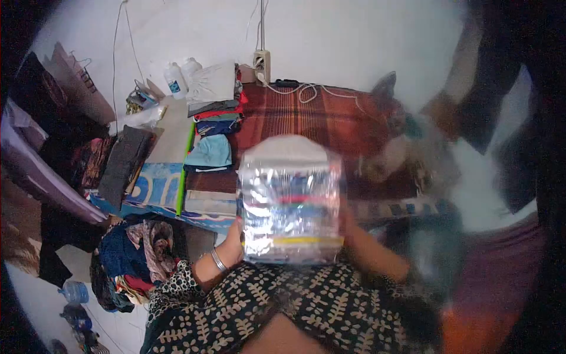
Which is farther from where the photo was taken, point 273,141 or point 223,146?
point 223,146

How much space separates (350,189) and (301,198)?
0.367 metres

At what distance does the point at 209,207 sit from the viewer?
0.604 metres

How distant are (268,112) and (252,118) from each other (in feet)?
0.246

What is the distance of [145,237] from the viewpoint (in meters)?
0.729

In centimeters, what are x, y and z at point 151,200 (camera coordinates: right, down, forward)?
(-46.7, 5.9, 58.5)

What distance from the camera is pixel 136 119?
0.760 meters

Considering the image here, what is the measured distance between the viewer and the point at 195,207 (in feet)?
1.950

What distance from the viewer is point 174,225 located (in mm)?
951

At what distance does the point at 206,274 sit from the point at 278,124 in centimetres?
58.9

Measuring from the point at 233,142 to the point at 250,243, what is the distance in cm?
45.6

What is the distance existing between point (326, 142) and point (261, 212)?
1.543 feet

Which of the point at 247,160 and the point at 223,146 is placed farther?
the point at 223,146

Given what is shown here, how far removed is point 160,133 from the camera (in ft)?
2.308

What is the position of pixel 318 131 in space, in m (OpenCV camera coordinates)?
(0.179, -0.210, 0.674)

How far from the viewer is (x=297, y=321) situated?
7.44 inches

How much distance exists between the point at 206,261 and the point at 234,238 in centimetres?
7.4

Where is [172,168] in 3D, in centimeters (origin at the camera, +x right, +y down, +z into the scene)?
(-39.6, -6.4, 63.8)

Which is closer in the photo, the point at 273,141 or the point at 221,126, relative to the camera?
the point at 273,141

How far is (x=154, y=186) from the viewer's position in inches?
23.87

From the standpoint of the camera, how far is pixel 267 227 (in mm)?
290
